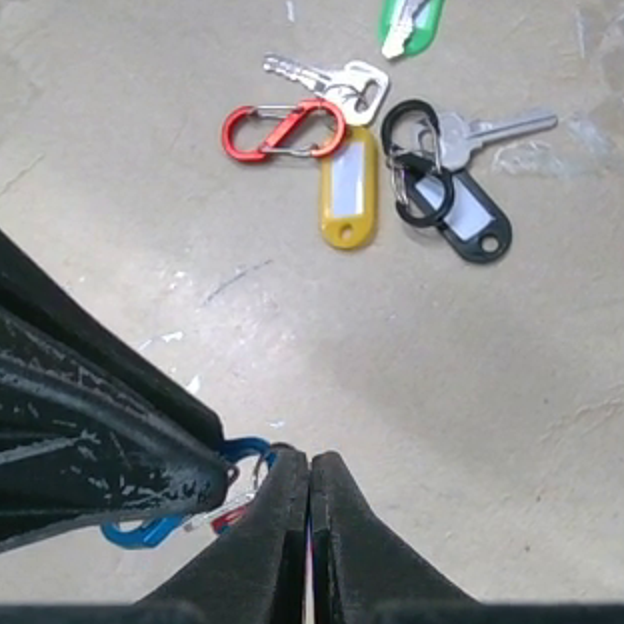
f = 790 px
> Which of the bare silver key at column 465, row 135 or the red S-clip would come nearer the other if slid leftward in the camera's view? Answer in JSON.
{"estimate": "the bare silver key"}
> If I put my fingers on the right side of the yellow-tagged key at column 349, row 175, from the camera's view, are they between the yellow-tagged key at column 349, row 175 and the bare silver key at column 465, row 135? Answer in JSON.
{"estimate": "yes"}
